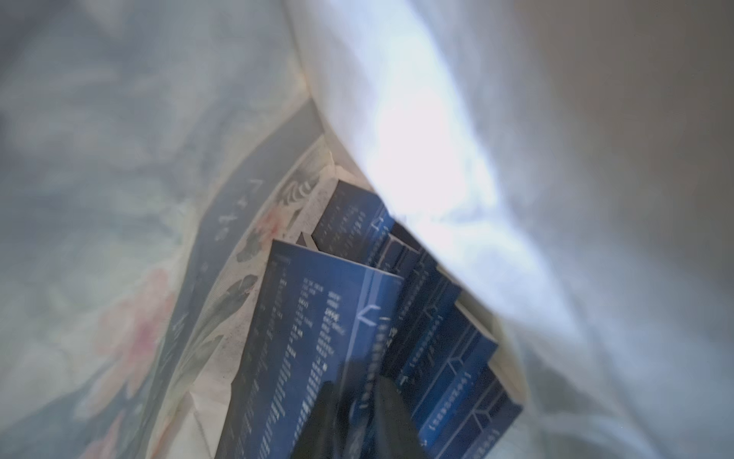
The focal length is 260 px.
To line the gripper up with the blue book seen at 327,300, it should move 1.2 centimetres to the left and 2.5 centimetres up.
The approach-axis offset between the TCP and the blue book seen at 327,300 is 1.5 centimetres.
